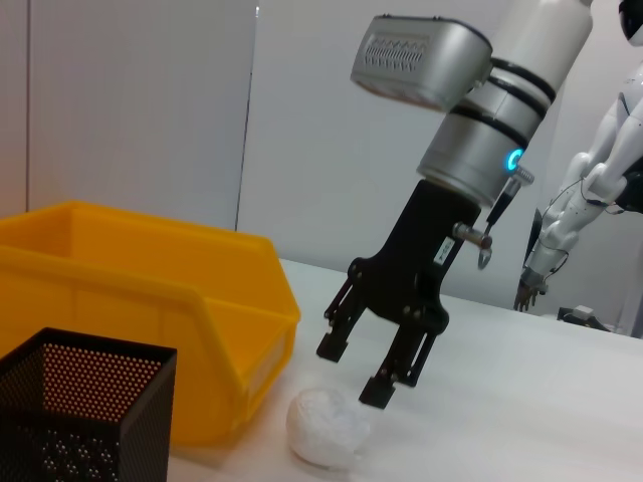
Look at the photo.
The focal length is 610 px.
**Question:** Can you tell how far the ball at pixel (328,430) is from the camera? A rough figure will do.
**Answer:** approx. 17 inches

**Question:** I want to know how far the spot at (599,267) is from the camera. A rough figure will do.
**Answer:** approx. 99 inches

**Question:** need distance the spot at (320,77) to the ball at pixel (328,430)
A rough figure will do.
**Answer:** approx. 21 inches

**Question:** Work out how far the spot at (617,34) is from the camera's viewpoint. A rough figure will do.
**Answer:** approx. 88 inches

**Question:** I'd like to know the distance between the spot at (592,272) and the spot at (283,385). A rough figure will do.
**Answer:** approx. 91 inches

